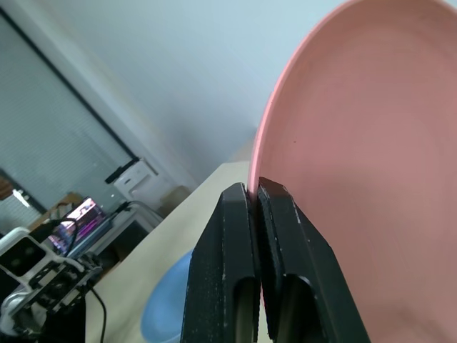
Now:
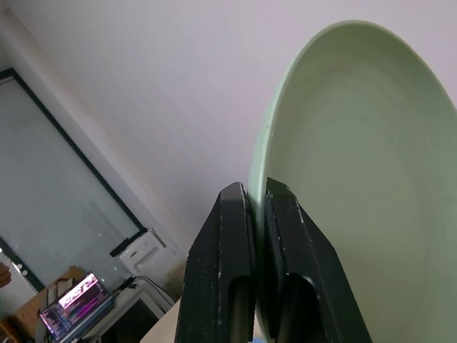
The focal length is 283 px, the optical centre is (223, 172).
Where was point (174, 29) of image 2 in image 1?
out of view
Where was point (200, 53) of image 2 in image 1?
out of view
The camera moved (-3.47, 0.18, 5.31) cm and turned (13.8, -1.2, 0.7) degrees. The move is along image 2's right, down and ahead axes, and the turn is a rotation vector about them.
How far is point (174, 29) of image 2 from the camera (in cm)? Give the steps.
Same point in image 1: out of view, so can't triangulate
Estimated depth ≈ 82.4 cm
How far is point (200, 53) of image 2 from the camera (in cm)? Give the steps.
Same point in image 1: out of view, so can't triangulate
Estimated depth ≈ 81.2 cm
